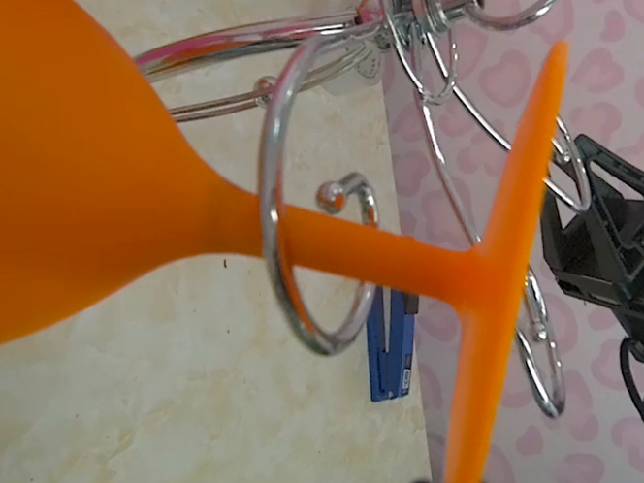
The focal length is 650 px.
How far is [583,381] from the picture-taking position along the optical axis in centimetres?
77.4

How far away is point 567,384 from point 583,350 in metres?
0.04

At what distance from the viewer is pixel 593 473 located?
0.77 meters

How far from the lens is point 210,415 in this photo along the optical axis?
0.55 metres

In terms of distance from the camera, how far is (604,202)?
373 mm

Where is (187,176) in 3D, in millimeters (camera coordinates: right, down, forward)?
(-20, -10, 109)

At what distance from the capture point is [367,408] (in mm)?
725

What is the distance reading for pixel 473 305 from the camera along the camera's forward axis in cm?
8.6

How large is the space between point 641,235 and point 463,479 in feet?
1.08

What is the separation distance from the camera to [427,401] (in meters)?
0.89

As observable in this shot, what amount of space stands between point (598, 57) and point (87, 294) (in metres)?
0.77

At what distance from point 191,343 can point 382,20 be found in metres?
0.39

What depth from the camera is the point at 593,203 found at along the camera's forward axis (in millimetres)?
366

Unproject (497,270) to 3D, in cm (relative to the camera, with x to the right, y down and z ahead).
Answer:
(2.3, 0.3, 8.3)

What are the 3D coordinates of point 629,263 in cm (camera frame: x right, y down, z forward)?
(18.0, 1.3, 35.9)

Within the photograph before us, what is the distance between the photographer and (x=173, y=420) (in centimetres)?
52.4
